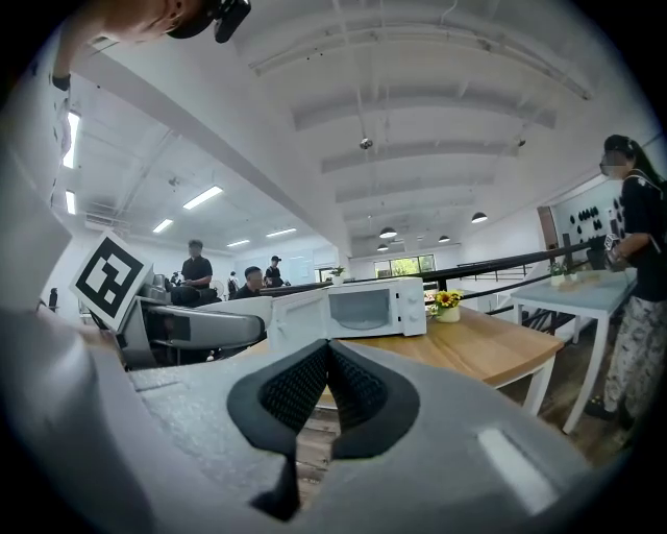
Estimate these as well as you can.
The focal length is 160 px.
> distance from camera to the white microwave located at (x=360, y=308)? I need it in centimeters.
92.6
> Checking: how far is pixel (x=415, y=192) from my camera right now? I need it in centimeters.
428.0
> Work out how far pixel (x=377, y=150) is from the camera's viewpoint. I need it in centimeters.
292.6
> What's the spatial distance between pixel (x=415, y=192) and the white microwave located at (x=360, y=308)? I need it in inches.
189.4
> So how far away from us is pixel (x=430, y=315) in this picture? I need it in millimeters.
790
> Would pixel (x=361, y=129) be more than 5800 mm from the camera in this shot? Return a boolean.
false
